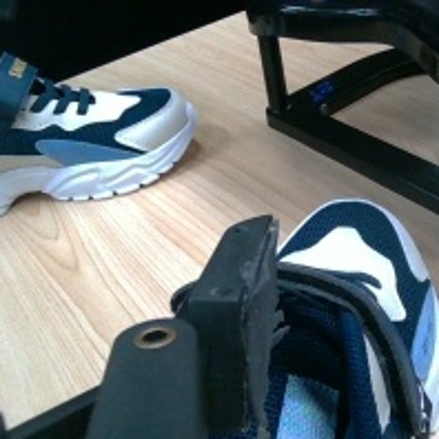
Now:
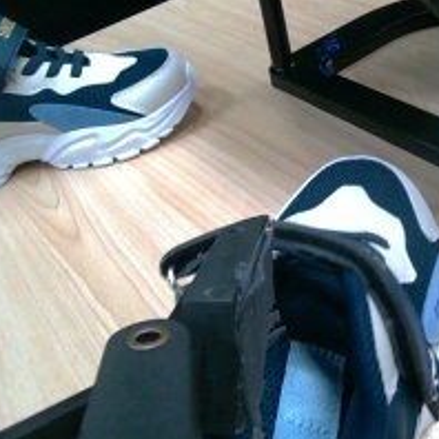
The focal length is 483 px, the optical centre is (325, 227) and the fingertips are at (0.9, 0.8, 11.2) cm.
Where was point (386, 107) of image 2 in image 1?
[378, 150]
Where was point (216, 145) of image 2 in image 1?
[213, 181]
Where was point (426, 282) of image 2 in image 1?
[415, 320]
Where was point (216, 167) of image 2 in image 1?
[213, 203]
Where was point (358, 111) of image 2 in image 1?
[350, 153]
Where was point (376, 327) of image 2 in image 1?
[371, 363]
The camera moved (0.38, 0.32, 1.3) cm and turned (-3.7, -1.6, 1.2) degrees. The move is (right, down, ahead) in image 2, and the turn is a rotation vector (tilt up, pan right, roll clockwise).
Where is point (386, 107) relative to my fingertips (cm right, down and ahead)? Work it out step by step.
Same point in image 1: (378, 150)
Lens distortion: small
Without the rotation = (378, 150) rotated by (3.7, 1.6, -1.2) degrees = (390, 116)
Parallax in y = 116 - 107 = 9 px, too small to triangulate
Depth by eye ≈ 32.1 cm
Right of the camera = (x - centre x) * depth / focal length = (386 - 325) * 32.1 / 483 = 4.1 cm
Down from the camera = (y - centre y) * depth / focal length = (107 - 227) * 32.1 / 483 = -8.0 cm
Offset = (right, down, depth) - fingertips = (4.1, -8.0, 32.1) - (0.9, 0.8, 11.2) = (3.2, -8.8, 20.9) cm
If I closed now, would that point be between the fingertips? no
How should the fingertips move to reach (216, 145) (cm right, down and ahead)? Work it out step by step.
Same point in image 1: (213, 181)
Lens distortion: small
Without the rotation = (213, 181) rotated by (3.7, 1.6, -1.2) degrees = (225, 152)
Parallax in x = 225 - 216 = 9 px, too small to triangulate
Depth by eye ≈ 33.7 cm
Right of the camera = (x - centre x) * depth / focal length = (216 - 325) * 33.7 / 483 = -7.6 cm
Down from the camera = (y - centre y) * depth / focal length = (145 - 227) * 33.7 / 483 = -5.7 cm
Offset = (right, down, depth) - fingertips = (-7.6, -5.7, 33.7) - (0.9, 0.8, 11.2) = (-8.5, -6.5, 22.5) cm
If I closed now, would that point be between the fingertips? no
